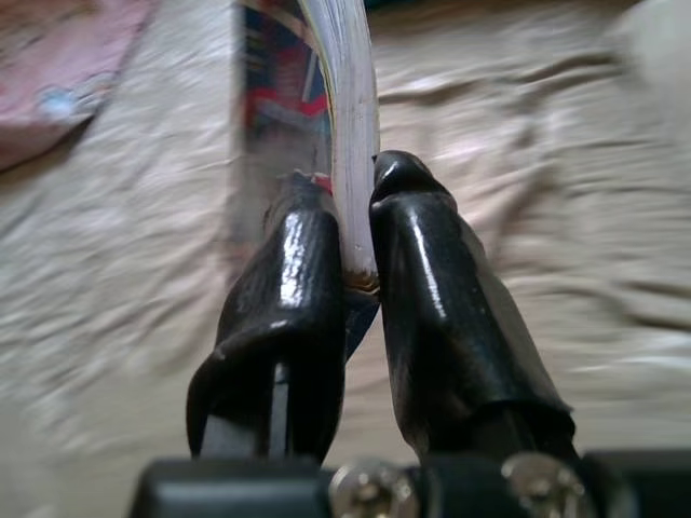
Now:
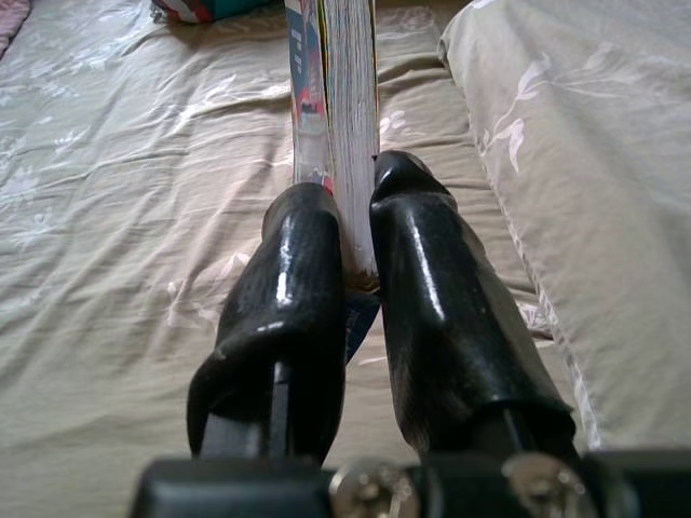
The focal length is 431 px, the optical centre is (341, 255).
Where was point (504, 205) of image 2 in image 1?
out of view
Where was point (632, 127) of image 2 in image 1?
out of view
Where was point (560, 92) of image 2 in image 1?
out of view
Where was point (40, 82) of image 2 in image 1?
[175, 70]
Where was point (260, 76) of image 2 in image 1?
[403, 68]
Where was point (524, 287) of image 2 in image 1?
out of view
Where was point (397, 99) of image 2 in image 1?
[561, 97]
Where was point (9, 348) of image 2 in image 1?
[181, 328]
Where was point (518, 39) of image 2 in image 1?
out of view
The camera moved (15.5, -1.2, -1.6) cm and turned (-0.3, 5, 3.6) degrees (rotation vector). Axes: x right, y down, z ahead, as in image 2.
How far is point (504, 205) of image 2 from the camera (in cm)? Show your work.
Match in image 1: out of view, so can't triangulate
Depth by eye ≈ 44.2 cm
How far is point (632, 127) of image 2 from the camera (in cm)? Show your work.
Match in image 1: out of view, so can't triangulate
Depth by eye ≈ 37.1 cm
